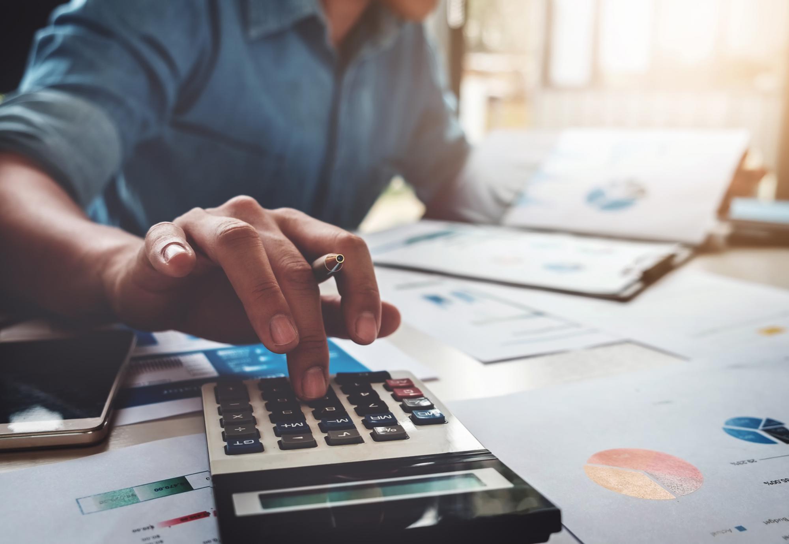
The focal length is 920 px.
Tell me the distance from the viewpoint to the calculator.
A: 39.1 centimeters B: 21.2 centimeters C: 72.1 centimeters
A
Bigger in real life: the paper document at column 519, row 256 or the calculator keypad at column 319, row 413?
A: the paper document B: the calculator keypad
A
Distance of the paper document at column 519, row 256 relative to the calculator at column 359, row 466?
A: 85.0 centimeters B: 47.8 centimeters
B
